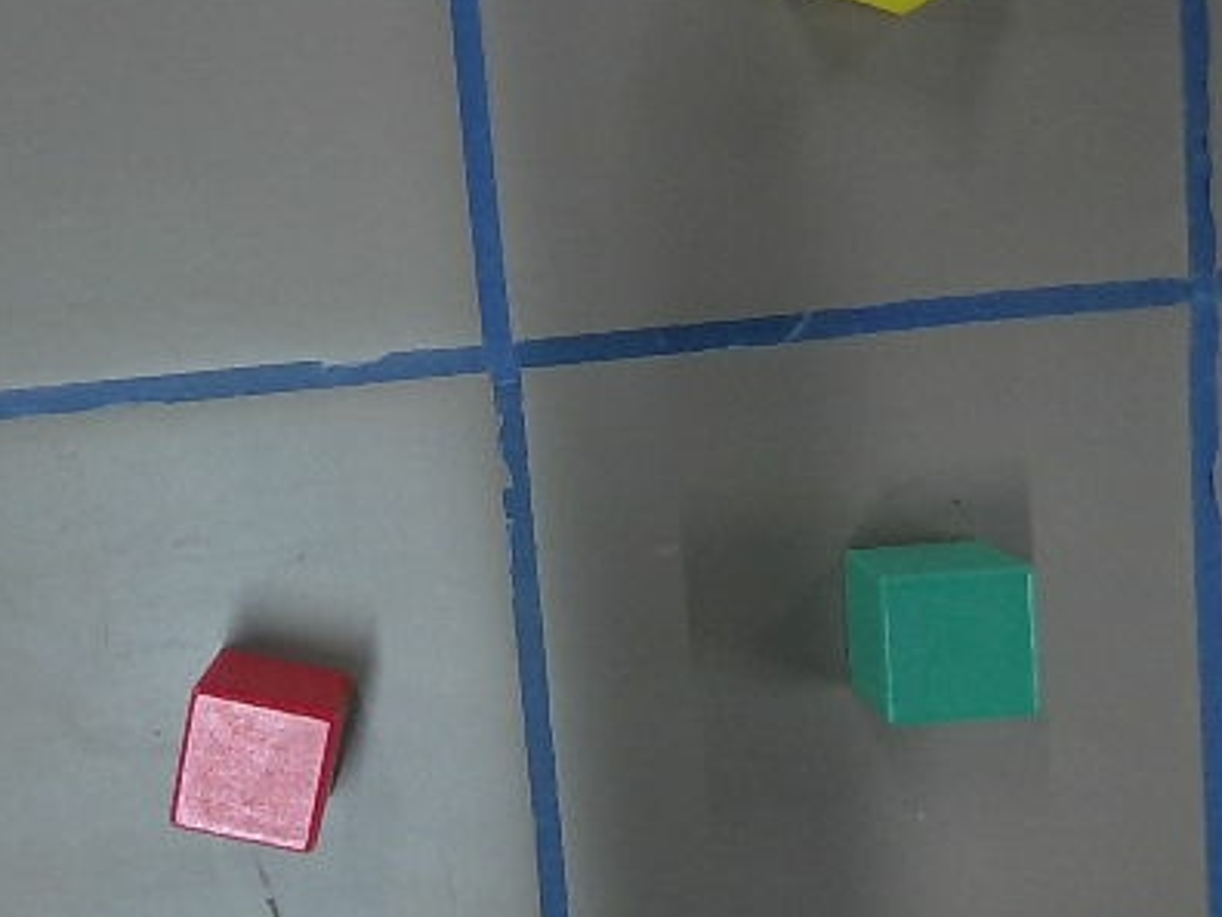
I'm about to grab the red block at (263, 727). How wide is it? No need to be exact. 0.05 metres
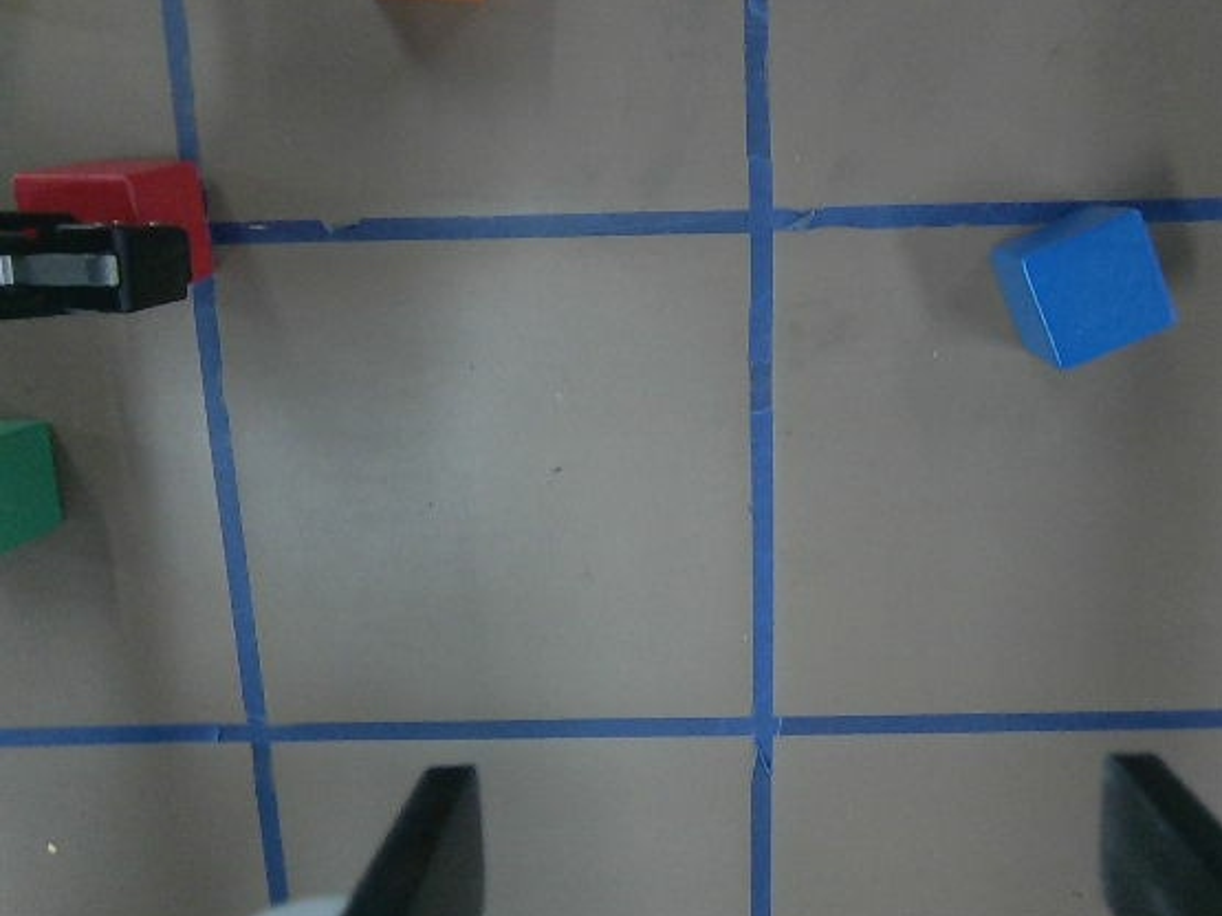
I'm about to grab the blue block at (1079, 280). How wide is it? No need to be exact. 0.06 metres
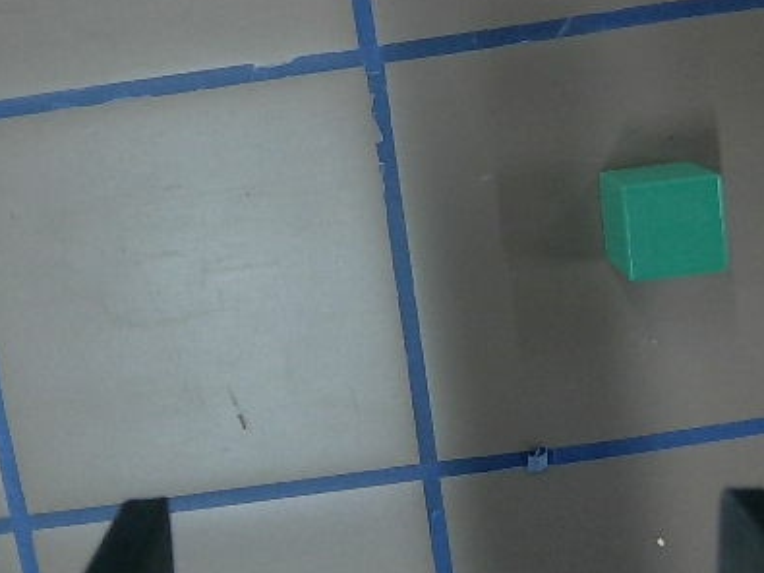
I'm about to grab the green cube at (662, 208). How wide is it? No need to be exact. 0.06 metres
